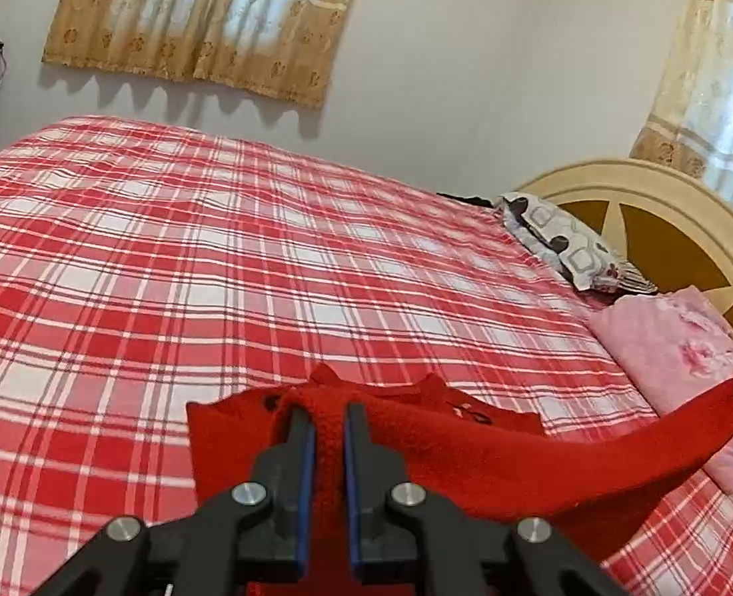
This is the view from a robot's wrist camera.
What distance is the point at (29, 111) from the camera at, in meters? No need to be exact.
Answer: approximately 1.4m
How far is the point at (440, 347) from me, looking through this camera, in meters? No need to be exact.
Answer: approximately 0.6m
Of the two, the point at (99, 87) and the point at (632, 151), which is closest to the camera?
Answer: the point at (632, 151)
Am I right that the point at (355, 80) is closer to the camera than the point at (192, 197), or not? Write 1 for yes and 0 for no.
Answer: 0
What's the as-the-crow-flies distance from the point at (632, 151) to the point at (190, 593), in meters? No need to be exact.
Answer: approximately 1.7m
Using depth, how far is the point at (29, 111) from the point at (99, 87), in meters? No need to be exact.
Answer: approximately 0.4m
